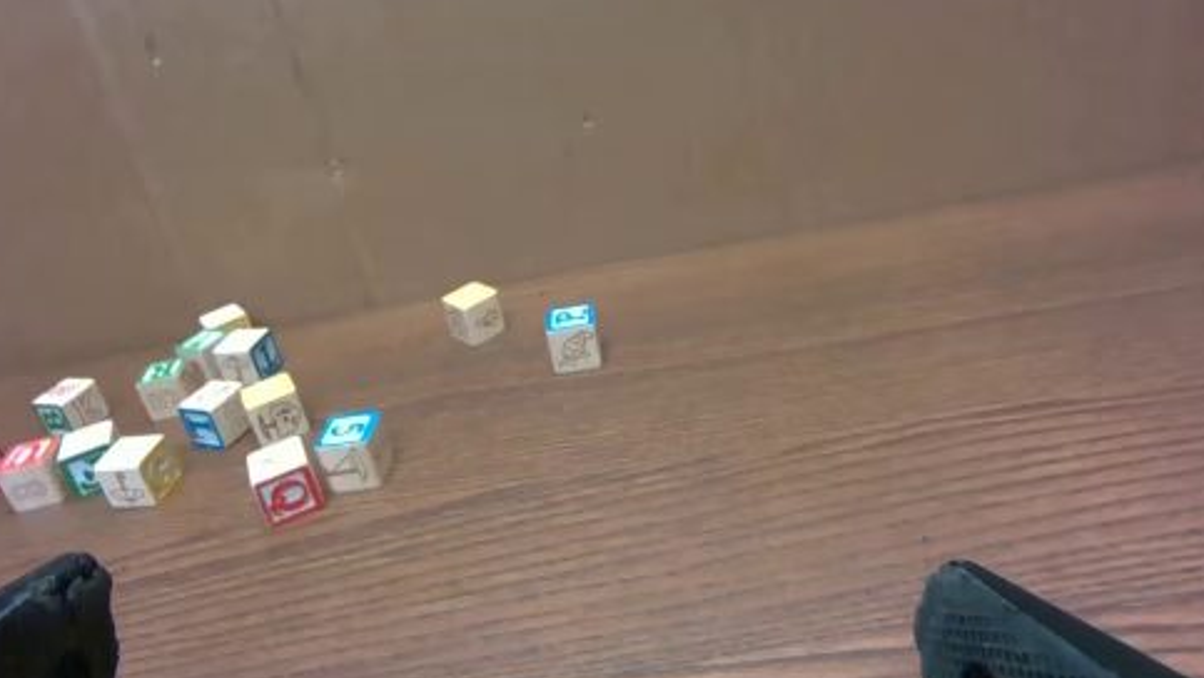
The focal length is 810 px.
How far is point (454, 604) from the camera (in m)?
0.34
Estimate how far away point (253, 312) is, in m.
0.66
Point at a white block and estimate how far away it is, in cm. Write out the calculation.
Location: (574, 320)
Opposite edges: (568, 305), (576, 369)
Size in the image = √((576 − 568)² + (369 − 305)²) = 64 px
True size ≈ 3.9 cm
Depth = focal length × true size / size in the image = 810 × 3.9 / 64 = 49.4 cm
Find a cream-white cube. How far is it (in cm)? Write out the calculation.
Location: (474, 315)
Opposite edges: (464, 284), (483, 341)
Size in the image = √((483 − 464)² + (341 − 284)²) = 60 px
True size ≈ 4.0 cm
Depth = focal length × true size / size in the image = 810 × 4.0 / 60 = 54.0 cm
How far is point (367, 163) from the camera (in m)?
0.60
